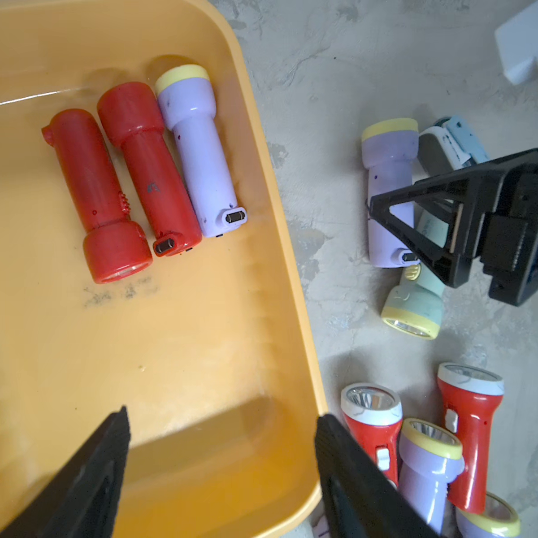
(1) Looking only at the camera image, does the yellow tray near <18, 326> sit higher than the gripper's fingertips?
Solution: Yes.
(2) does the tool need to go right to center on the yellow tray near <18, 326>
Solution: No.
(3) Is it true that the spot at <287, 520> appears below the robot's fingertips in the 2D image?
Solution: Yes.
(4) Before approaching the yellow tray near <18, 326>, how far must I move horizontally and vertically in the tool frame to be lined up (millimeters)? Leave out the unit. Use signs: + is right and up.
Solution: [-163, -62]
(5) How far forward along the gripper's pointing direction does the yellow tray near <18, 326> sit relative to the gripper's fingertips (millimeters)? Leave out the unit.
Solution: 128
